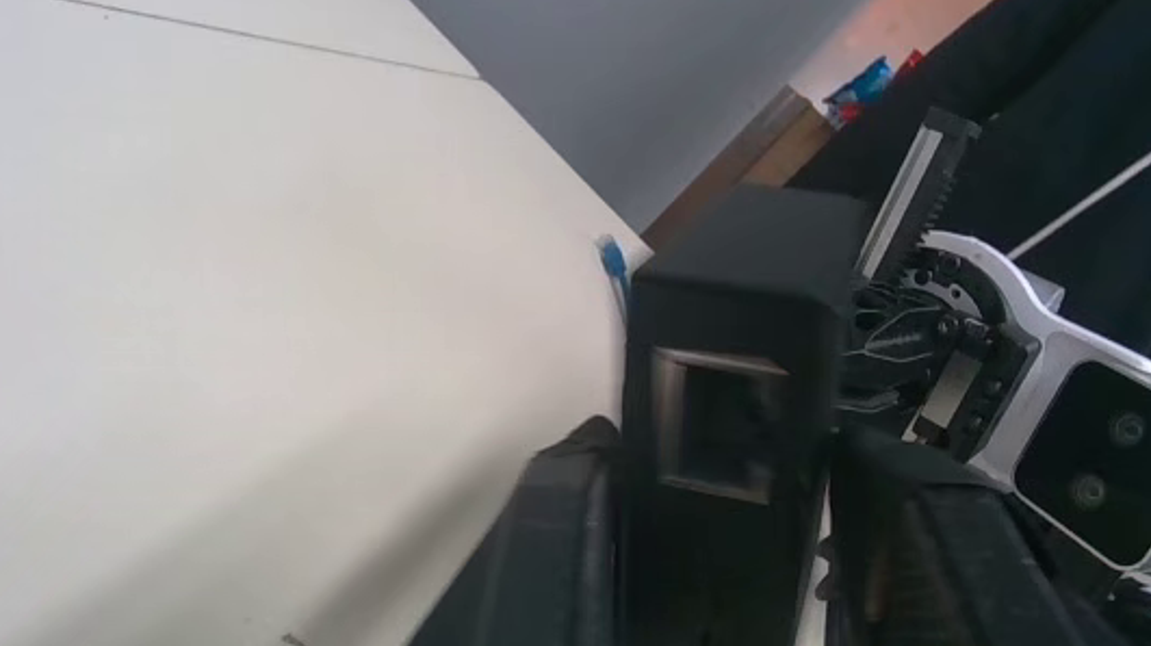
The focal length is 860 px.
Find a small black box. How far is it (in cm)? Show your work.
Position in the image: (735, 321)
Opposite edges: (626, 457), (823, 487)
Span in the image = √((823 − 626)² + (487 − 457)²) = 199 px
Physical span ≈ 2.0 cm
Depth = focal length × physical span / span in the image = 860 × 2.0 / 199 = 8.6 cm
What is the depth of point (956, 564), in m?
0.066
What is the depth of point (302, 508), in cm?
21.9
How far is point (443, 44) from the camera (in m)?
0.635
